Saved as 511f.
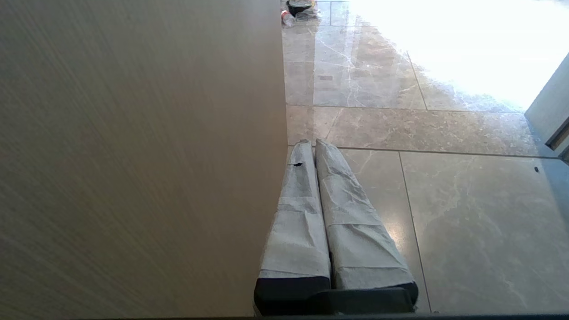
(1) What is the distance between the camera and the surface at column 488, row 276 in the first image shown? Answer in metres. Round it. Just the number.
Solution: 0.75
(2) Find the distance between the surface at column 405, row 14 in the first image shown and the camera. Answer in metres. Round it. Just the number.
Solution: 1.89
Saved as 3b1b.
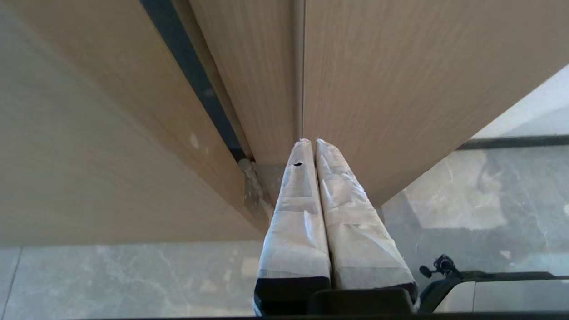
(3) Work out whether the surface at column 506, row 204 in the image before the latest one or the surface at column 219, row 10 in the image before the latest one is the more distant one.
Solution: surface at column 506, row 204 in the image before the latest one
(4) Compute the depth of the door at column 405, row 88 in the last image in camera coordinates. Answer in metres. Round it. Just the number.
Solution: 0.22
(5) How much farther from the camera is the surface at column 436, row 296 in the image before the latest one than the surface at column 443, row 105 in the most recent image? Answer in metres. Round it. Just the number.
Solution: 0.47
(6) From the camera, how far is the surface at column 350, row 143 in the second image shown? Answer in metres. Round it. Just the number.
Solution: 0.31
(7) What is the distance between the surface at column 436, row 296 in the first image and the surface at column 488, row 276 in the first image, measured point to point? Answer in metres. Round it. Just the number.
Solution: 0.16
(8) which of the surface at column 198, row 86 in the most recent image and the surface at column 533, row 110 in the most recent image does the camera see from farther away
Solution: surface at column 533, row 110 in the most recent image
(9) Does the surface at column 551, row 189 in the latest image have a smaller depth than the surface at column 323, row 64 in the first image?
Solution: yep
